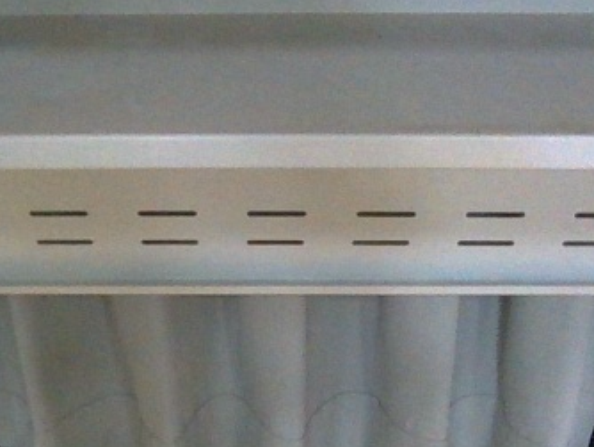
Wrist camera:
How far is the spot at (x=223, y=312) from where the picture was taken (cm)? The spot at (x=223, y=312) sits about 71.6 centimeters away.
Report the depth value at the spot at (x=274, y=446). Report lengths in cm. The depth is 74.1 centimeters.
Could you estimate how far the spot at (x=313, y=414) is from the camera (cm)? 77.4 centimeters from the camera.
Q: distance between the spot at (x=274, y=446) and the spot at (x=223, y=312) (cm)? Around 15.7 centimeters, point to point.
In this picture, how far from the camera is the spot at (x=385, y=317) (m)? The depth is 0.718 meters.
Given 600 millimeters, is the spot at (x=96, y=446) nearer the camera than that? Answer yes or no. no
